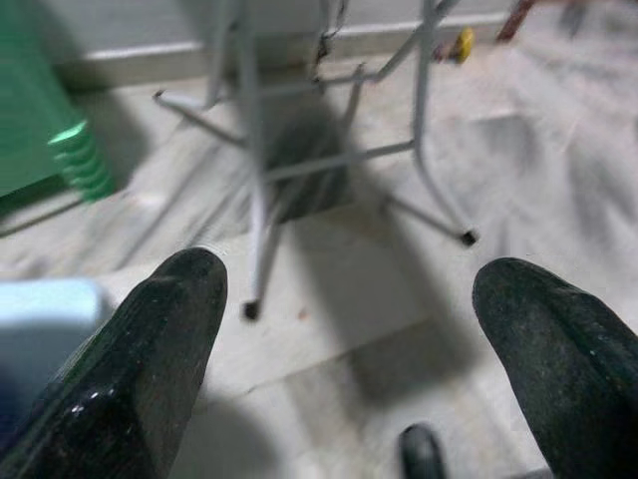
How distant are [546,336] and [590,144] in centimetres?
135.5

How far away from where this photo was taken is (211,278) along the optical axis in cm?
9.1

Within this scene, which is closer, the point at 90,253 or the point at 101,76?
the point at 90,253

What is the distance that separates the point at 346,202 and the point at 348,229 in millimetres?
68

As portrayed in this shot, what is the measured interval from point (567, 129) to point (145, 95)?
1.17 metres

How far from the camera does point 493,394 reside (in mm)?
742

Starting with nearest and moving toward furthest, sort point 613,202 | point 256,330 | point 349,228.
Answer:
1. point 256,330
2. point 349,228
3. point 613,202

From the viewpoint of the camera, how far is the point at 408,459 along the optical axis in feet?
2.14

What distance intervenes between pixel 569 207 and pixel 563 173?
0.390 feet

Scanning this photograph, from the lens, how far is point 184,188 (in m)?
0.85

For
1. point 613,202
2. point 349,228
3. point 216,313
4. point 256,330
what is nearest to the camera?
point 216,313

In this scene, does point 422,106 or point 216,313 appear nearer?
point 216,313

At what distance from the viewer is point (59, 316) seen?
0.41 m

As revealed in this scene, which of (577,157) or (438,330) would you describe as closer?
(438,330)

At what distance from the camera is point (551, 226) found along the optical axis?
3.191ft

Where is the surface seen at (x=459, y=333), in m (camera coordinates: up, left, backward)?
(-0.187, -0.268, -0.799)

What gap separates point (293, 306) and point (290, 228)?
0.17 m

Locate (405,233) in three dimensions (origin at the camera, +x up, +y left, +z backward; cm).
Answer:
(1.4, -17.9, -88.7)

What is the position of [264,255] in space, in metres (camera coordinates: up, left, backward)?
(-0.033, 0.118, -0.810)

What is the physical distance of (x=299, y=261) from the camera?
0.82 m

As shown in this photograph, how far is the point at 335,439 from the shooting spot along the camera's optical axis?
0.66 metres

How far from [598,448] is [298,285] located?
2.427 feet

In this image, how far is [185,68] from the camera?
1002 millimetres
